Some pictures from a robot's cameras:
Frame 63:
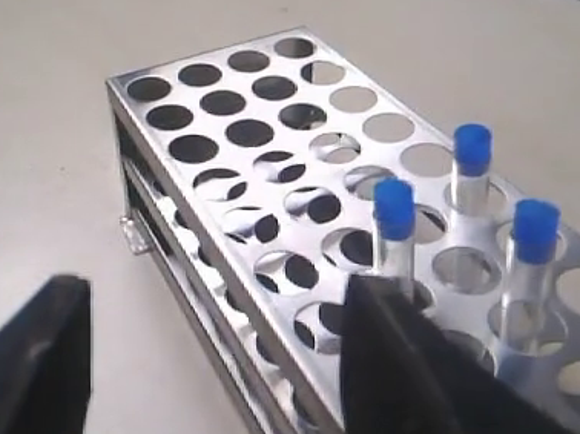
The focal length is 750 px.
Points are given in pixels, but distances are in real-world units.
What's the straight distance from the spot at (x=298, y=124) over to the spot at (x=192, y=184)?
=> approximately 6.7cm
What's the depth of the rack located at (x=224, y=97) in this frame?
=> approximately 33.9cm
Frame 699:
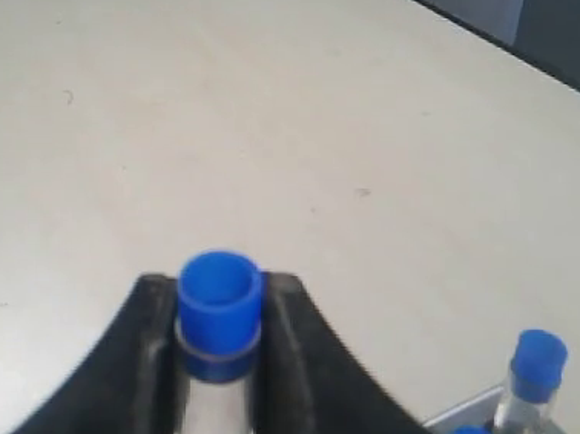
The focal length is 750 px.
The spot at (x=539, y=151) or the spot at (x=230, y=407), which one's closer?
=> the spot at (x=230, y=407)
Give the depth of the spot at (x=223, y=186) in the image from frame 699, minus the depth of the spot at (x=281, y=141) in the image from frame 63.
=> 12.5cm
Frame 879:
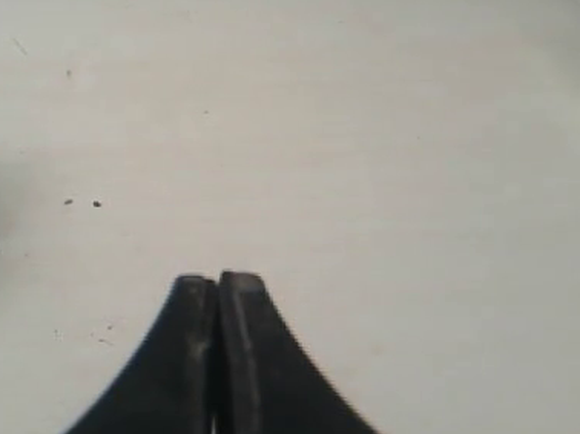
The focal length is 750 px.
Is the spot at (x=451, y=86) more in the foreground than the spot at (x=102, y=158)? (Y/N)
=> N
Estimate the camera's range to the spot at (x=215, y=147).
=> approximately 44.7cm
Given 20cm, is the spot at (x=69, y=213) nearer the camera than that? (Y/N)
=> N
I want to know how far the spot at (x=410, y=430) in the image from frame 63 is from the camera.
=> approximately 9.2cm
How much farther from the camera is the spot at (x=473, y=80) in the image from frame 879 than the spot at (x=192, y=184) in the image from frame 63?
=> 23.0cm
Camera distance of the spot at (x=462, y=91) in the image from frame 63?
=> approximately 49.5cm
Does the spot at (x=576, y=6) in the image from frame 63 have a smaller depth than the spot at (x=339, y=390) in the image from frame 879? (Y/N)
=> N
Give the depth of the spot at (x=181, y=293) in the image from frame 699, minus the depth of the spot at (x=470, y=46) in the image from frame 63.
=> -43.4cm
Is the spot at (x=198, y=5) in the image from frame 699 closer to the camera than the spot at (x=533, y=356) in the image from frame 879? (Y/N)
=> N
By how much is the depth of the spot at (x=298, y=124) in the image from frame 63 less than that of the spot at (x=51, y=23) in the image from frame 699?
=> 25.7cm
